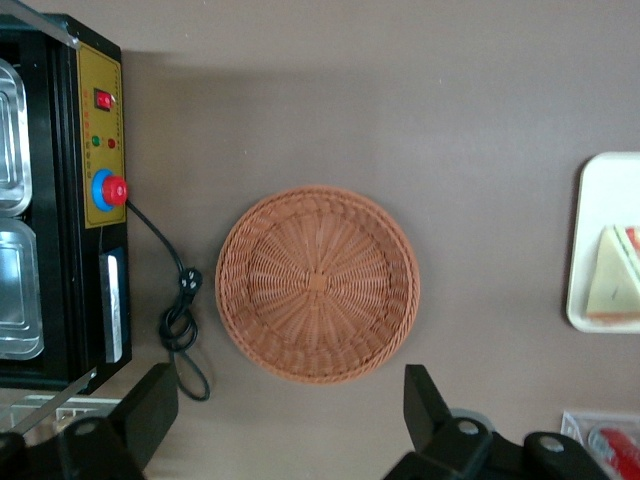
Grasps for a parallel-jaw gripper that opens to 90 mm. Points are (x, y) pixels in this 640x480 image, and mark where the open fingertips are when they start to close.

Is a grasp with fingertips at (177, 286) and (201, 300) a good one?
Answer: Yes

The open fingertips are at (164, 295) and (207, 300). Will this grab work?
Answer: Yes

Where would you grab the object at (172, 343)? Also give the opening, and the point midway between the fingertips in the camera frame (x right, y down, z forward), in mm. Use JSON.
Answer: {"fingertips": [[169, 290], [196, 317]], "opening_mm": 61, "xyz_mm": [-224, 94, 622]}

